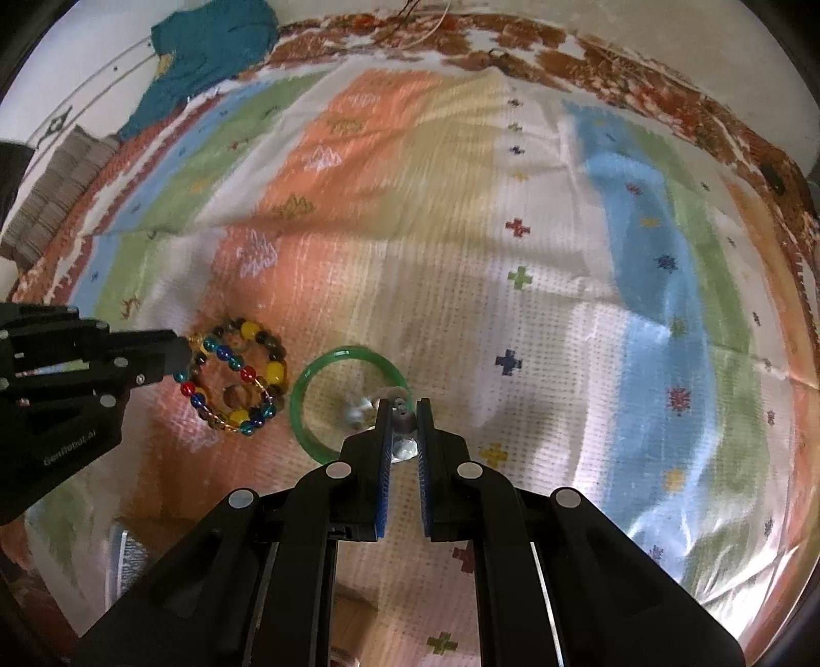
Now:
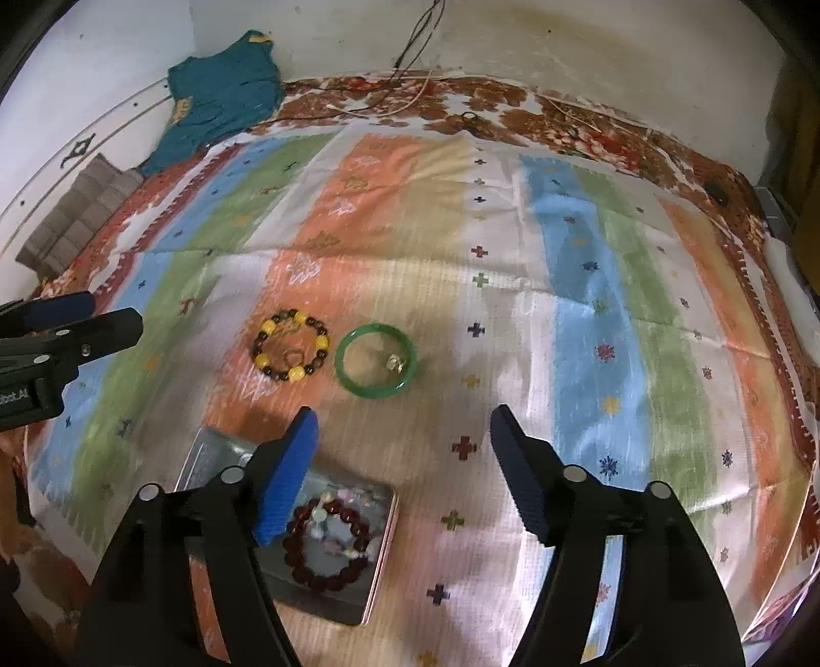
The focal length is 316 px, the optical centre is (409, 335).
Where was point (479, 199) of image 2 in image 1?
[516, 150]
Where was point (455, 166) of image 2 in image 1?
[481, 106]
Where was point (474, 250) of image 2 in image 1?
[511, 226]
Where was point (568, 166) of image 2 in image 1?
[621, 120]
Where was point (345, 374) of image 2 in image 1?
[305, 426]
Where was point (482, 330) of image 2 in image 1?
[518, 363]
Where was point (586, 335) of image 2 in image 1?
[658, 373]
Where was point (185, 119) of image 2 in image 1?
[166, 74]
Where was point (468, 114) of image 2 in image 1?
[497, 51]
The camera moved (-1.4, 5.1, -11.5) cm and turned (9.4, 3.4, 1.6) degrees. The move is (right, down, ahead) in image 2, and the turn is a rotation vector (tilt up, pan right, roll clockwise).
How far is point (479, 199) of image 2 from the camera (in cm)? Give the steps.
Same point in image 1: (516, 150)
Lens distortion: too large to triangulate
Estimated depth: about 41.9 cm
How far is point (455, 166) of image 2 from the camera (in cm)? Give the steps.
Same point in image 1: (481, 106)
Lens distortion: too large to triangulate
Estimated depth: about 46.9 cm
